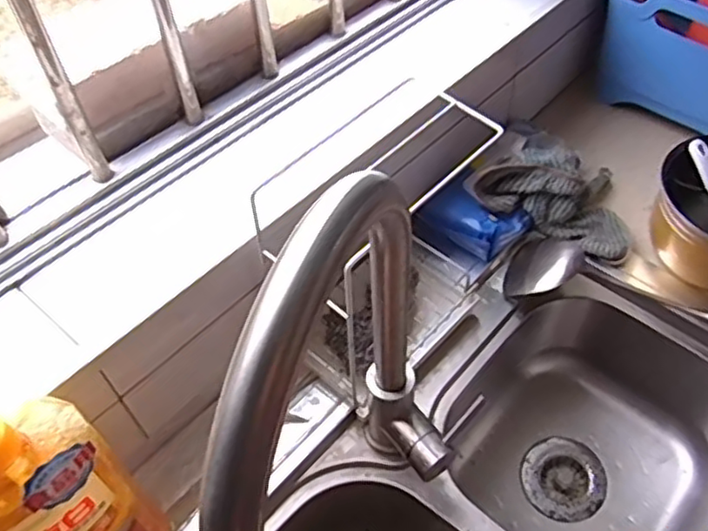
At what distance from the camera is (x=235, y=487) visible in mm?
277

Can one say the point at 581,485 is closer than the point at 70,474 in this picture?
No

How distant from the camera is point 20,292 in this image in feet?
1.93

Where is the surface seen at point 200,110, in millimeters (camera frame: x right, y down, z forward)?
(-159, -162, 728)

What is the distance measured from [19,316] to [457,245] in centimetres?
47.9

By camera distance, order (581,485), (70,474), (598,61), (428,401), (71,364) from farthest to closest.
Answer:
1. (598,61)
2. (581,485)
3. (428,401)
4. (71,364)
5. (70,474)

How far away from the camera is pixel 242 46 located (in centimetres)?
73.4

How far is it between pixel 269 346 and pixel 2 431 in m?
0.27

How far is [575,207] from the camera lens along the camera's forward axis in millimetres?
828

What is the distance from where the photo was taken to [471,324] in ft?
2.62

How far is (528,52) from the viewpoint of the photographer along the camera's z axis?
94.3cm

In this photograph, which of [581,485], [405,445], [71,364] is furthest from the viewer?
[581,485]

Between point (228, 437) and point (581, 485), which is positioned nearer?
point (228, 437)

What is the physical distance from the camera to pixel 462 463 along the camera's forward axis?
32.98 inches

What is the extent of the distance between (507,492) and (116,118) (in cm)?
62.5

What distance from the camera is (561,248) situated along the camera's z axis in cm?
80.8

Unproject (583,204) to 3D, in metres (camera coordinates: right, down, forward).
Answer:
(0.293, -0.078, 0.830)

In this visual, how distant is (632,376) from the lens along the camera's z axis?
2.733 feet

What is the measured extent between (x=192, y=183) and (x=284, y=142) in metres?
0.10

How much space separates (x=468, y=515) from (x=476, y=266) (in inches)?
12.16

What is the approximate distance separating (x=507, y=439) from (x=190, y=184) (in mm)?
516

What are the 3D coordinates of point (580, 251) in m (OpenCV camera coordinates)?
(0.269, -0.017, 0.771)

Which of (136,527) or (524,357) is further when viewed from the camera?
(524,357)
